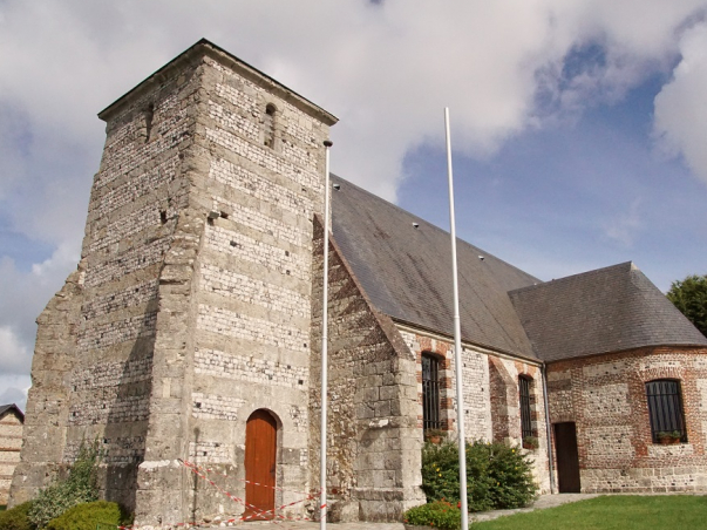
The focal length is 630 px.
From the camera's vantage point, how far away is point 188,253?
1293 centimetres

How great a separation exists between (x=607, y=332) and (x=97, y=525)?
16.2m

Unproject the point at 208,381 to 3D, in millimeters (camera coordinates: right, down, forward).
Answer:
(-2959, 2378, 13004)

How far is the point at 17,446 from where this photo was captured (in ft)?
94.8

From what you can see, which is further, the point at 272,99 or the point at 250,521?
the point at 272,99

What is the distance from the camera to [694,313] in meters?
26.7

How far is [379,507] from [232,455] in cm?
317

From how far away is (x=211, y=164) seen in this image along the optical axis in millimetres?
14597

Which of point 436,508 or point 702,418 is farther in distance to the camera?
point 702,418

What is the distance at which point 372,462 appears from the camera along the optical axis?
13.2 meters

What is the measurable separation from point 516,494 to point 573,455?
276 inches

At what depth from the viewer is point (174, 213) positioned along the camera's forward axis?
14.2 m

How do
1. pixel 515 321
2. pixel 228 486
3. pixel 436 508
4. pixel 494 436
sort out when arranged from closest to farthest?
pixel 436 508
pixel 228 486
pixel 494 436
pixel 515 321

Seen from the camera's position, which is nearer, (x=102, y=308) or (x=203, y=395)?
(x=203, y=395)

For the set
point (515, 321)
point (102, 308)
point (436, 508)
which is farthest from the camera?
point (515, 321)

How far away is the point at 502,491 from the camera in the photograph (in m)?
14.5

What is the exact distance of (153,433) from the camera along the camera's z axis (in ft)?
37.3

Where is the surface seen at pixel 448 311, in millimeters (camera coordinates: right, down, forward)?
(2849, 1389, 18918)

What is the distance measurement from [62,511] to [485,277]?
17.6m

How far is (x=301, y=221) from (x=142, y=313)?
4.55 m

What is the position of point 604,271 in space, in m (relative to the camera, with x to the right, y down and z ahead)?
(9.60, 0.25, 23.97)

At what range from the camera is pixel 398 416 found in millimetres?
13039

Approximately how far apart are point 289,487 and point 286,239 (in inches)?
228
